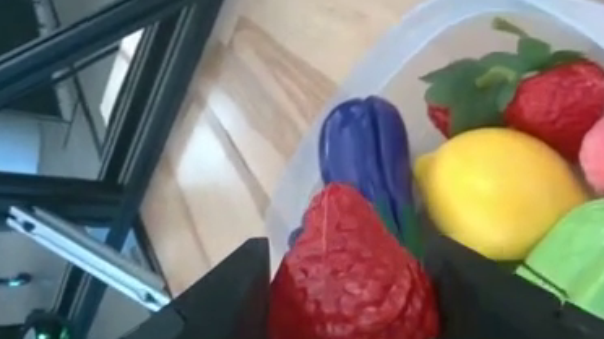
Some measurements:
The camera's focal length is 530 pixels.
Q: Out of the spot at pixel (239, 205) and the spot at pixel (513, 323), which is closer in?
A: The spot at pixel (513, 323)
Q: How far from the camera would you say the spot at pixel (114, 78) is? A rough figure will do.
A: About 0.57 m
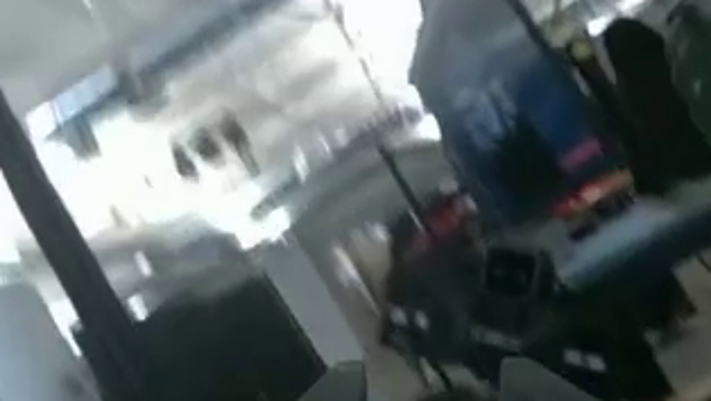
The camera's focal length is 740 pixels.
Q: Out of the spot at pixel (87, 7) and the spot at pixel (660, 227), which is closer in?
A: The spot at pixel (660, 227)
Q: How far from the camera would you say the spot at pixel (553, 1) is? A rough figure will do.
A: About 5.18 m
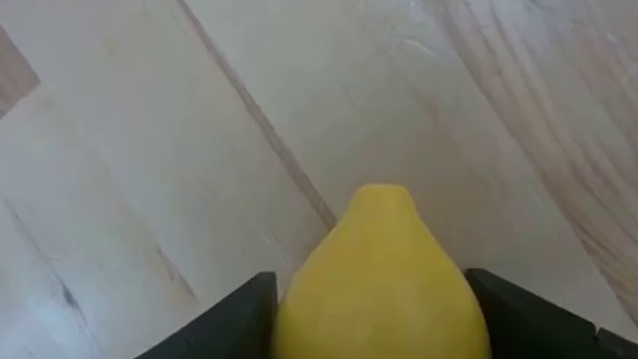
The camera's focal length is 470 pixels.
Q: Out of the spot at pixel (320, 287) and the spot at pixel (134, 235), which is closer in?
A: The spot at pixel (320, 287)
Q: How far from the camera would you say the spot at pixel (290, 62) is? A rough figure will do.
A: About 0.11 m
